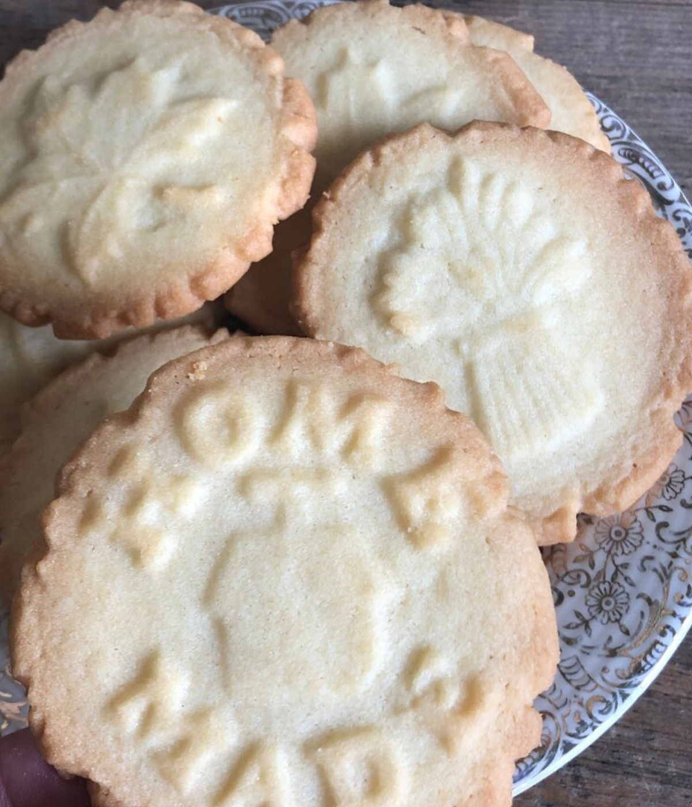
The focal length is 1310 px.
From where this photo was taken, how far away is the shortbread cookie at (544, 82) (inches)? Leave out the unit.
10.7
